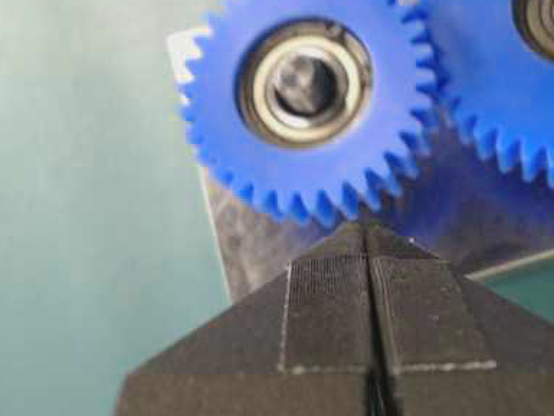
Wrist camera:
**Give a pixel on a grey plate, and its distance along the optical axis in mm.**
x=248, y=264, 263 mm

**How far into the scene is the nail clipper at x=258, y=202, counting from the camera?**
No nail clipper in view, so I can't say.

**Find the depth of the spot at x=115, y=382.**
The spot at x=115, y=382 sits about 294 mm away.

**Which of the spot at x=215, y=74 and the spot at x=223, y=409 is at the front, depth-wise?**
The closer one is the spot at x=223, y=409.

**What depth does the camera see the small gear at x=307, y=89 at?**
Approximately 214 mm.

